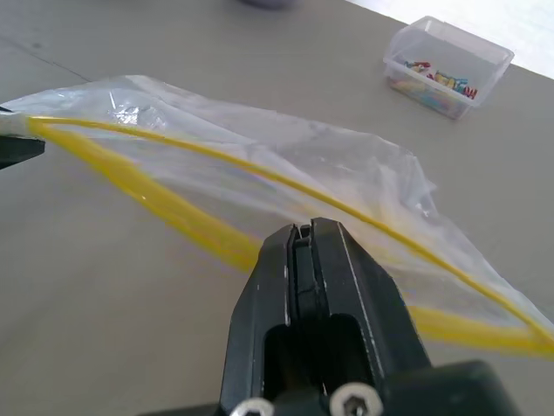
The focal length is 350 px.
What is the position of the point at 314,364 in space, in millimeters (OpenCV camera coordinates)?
(7, 29, 64)

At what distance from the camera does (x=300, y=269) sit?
7.4cm

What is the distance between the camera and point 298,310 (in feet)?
0.218

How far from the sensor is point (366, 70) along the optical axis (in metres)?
0.411

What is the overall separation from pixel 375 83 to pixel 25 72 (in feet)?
1.149

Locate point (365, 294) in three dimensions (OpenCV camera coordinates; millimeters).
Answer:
(16, 16, 63)

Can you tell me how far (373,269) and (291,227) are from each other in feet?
0.088

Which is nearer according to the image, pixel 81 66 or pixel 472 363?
pixel 472 363

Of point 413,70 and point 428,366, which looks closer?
point 428,366

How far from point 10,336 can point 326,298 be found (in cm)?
17.4

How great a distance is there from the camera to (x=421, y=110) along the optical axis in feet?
1.222

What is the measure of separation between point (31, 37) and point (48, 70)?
6.0 centimetres

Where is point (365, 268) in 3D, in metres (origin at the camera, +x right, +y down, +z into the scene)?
(0.018, 0.012, 0.068)

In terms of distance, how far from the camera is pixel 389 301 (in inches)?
2.45

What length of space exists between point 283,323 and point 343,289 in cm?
1.3

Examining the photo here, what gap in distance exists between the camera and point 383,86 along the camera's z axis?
39.4cm

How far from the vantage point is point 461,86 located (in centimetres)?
38.6

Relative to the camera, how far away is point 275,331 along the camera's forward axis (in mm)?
61

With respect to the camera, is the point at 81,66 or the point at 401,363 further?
the point at 81,66

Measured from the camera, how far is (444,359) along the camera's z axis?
14.8 centimetres

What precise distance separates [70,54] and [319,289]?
0.364 m
